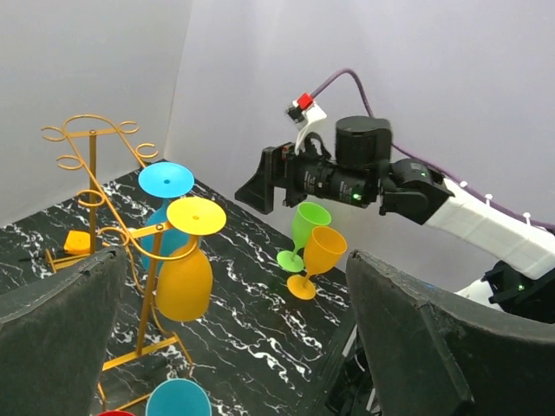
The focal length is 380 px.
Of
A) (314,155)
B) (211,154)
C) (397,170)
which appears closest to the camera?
(397,170)

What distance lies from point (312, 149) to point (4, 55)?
0.542 m

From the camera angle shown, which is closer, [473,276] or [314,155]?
[314,155]

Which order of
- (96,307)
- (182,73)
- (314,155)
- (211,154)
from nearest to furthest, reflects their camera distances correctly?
(96,307) < (314,155) < (182,73) < (211,154)

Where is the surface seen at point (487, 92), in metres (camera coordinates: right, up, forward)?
(0.378, 0.209, 0.715)

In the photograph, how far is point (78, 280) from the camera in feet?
0.336

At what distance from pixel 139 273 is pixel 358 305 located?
2.411ft

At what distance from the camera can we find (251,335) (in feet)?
2.522

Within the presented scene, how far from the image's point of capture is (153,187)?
49.0cm

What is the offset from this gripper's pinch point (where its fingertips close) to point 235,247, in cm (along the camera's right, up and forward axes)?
(-9.3, -8.2, 81.3)

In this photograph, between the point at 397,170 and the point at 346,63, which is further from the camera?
the point at 346,63

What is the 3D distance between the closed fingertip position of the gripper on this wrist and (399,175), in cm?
39.7

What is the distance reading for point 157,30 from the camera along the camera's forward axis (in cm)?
86.8

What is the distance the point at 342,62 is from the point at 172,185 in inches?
19.53

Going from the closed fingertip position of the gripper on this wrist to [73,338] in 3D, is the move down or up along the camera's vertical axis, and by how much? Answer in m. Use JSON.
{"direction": "down", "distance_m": 0.017}

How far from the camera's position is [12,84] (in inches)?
24.58

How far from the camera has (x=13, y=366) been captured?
0.072 metres

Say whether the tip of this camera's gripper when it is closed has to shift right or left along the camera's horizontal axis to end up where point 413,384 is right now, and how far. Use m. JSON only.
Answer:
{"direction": "right", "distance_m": 0.051}

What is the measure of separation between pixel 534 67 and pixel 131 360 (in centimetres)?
85.5

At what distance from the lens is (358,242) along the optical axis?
3.223 feet

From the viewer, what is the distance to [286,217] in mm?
1048

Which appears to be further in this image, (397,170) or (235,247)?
(235,247)

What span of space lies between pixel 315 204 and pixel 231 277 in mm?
272

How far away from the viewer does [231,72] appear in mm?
936

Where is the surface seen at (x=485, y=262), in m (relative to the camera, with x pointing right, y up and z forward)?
(0.450, -0.118, 0.859)

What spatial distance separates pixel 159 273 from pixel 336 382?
444 millimetres

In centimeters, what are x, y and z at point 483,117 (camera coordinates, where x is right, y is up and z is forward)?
(38.1, 16.9, 73.6)
